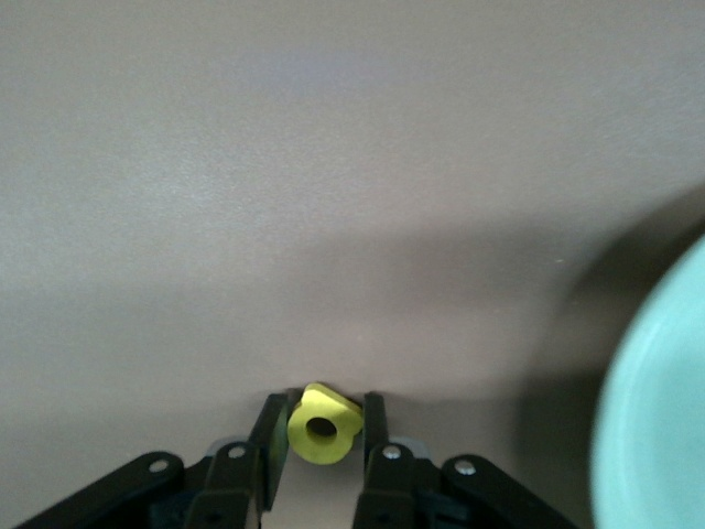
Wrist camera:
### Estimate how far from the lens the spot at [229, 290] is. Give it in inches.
6.3 in

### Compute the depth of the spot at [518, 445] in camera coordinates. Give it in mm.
152 mm

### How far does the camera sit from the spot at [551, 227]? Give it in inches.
5.7 in

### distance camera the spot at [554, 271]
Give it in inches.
5.7 in

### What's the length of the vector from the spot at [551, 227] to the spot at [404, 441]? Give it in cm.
8.9 cm

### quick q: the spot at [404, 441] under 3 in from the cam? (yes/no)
no

